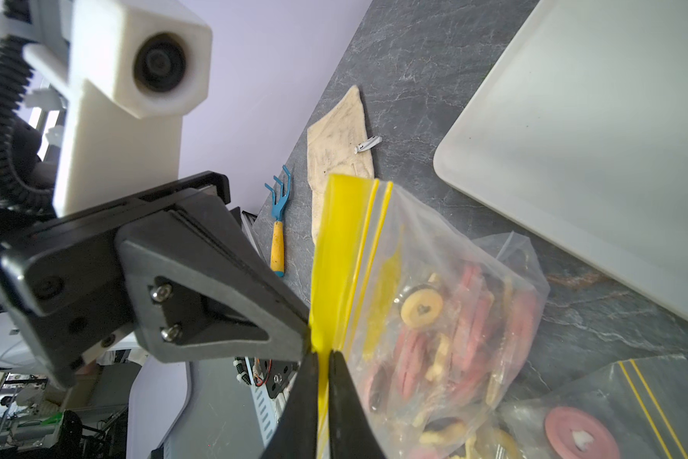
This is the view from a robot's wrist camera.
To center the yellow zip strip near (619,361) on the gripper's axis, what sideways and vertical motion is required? right 0.192 meters, then down 0.062 meters
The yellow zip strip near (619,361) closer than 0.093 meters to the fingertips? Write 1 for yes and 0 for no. 0
